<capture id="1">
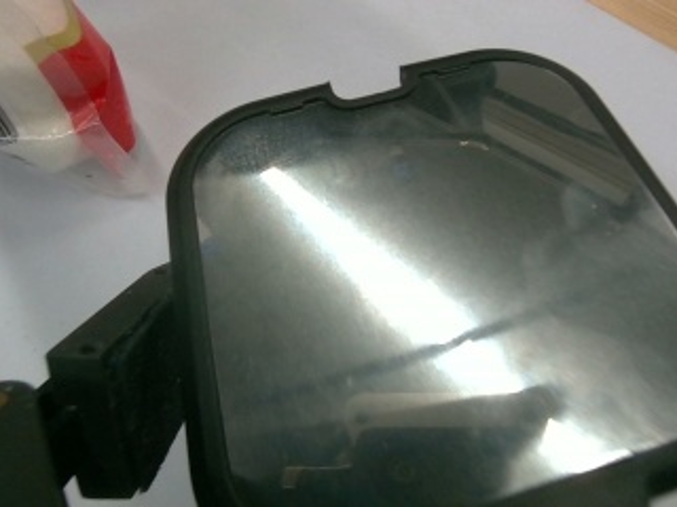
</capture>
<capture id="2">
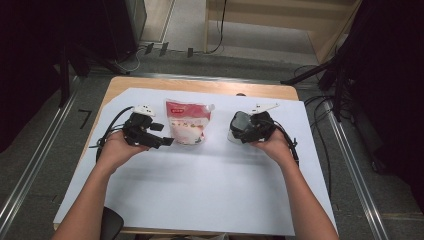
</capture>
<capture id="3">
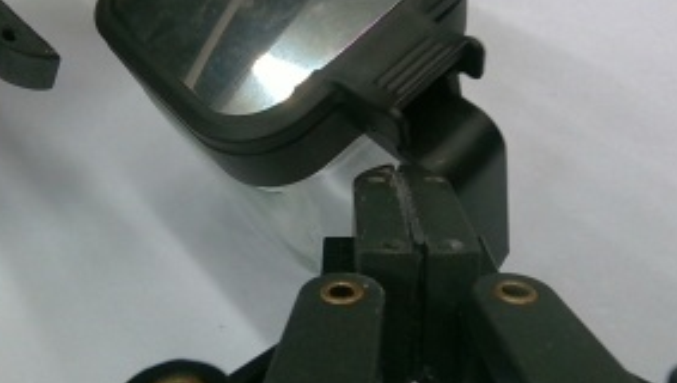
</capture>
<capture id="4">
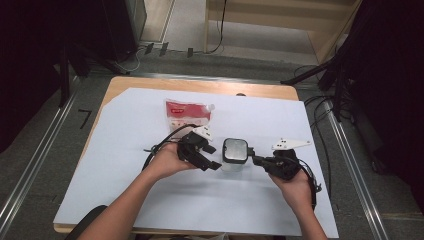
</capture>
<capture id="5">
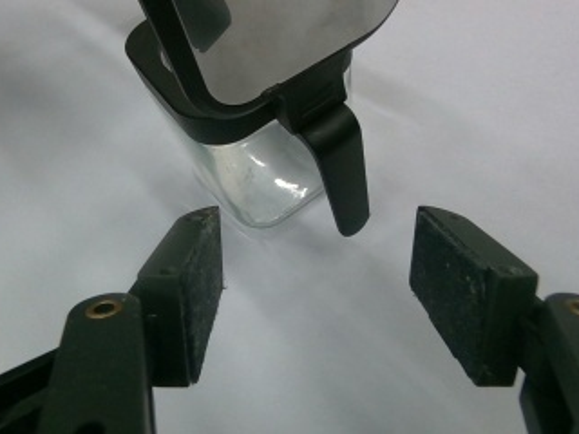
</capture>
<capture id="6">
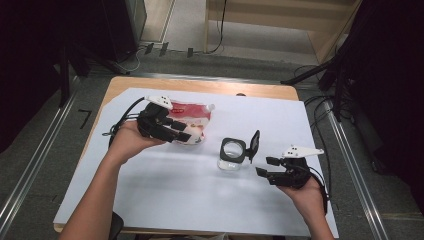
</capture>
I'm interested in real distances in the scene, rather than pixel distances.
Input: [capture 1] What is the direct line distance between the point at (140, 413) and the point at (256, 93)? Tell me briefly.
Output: About 16.4 centimetres, straight-line.
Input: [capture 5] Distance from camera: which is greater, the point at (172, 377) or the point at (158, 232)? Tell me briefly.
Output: The point at (158, 232).
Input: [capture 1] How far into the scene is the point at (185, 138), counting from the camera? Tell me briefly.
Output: Somewhere near 19.7 centimetres.
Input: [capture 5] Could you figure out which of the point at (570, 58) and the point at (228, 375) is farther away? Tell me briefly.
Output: The point at (570, 58), I'd say.
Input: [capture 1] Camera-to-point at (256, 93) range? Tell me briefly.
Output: Close to 20.5 centimetres.
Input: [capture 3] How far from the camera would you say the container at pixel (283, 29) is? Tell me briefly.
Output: It's 11.6 centimetres away.
